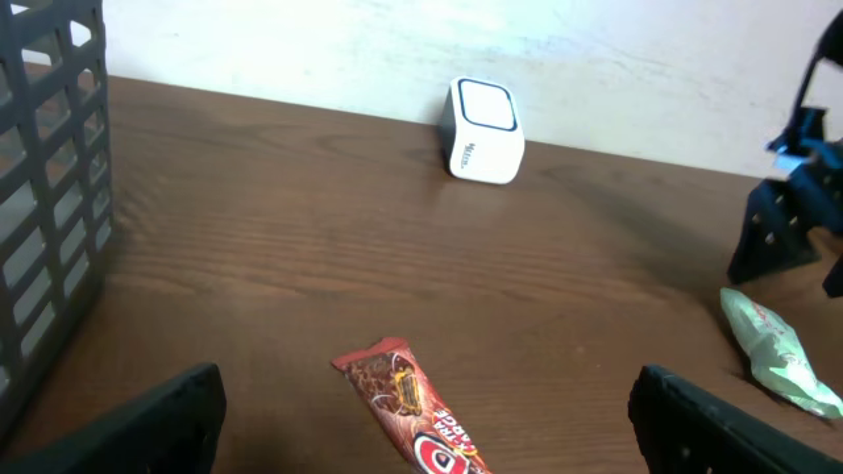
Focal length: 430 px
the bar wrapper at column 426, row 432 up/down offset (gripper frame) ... 0.14 metres down
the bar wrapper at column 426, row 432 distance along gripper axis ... 0.11 metres
